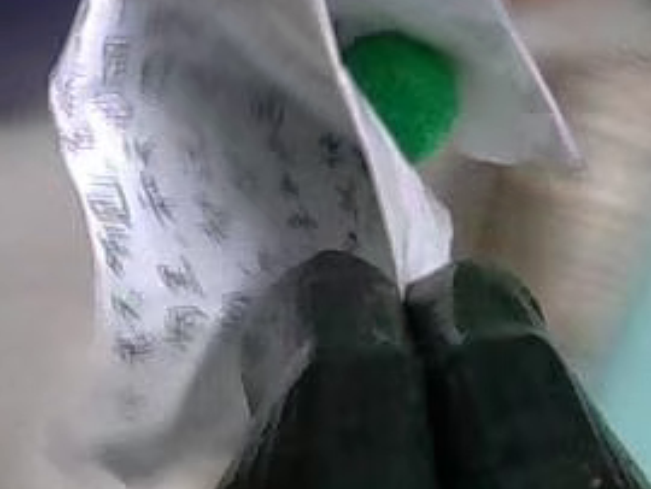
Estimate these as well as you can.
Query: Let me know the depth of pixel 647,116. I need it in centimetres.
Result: 40.7cm.
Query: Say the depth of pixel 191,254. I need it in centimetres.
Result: 12.8cm.
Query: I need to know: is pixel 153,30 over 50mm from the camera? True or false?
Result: True.
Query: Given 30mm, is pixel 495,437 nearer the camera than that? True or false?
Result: False.
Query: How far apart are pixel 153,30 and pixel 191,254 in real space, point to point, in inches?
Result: 1.2in.
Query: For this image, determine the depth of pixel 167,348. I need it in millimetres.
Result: 124mm.
